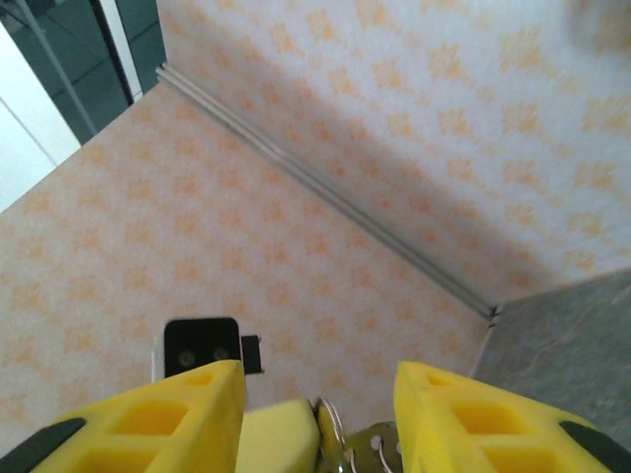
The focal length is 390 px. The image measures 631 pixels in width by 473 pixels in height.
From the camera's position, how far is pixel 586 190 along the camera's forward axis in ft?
1.746

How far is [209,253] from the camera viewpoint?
80.5 cm

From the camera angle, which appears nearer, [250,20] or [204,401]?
[204,401]

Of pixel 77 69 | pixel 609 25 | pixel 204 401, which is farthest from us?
pixel 77 69

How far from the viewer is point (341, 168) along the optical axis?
0.824 metres

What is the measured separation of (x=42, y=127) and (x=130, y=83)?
621mm

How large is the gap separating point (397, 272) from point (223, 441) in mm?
840

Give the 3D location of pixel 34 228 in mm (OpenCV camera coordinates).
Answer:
(-555, -10, 742)

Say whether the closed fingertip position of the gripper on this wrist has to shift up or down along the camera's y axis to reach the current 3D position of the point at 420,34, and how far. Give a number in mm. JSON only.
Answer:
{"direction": "up", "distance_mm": 294}

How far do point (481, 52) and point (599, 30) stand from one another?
0.120m

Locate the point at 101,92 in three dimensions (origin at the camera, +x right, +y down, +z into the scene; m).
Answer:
(-1.718, -1.111, 3.004)

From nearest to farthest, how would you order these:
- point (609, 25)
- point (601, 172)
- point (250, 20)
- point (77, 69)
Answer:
1. point (609, 25)
2. point (601, 172)
3. point (250, 20)
4. point (77, 69)

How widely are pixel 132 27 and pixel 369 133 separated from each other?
3057mm

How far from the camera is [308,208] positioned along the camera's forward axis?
889mm

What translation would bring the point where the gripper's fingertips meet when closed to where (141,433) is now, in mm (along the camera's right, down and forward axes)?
(-33, 2, -23)

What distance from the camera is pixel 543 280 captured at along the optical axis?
0.726 meters

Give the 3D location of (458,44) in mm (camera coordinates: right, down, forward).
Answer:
(175, -237, 480)

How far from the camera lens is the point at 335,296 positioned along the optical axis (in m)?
0.839

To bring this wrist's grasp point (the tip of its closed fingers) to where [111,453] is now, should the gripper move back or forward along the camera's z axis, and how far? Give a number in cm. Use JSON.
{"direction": "back", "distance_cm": 3.6}

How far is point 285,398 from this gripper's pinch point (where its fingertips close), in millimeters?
718

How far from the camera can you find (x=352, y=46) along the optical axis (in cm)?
57.5

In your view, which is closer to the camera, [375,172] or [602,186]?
[602,186]

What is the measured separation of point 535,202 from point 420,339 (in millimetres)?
396

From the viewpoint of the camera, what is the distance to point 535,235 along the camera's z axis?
650 millimetres

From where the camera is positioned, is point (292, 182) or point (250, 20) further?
point (292, 182)

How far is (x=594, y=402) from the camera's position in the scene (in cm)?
48.4

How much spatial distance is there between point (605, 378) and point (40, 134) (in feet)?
8.991
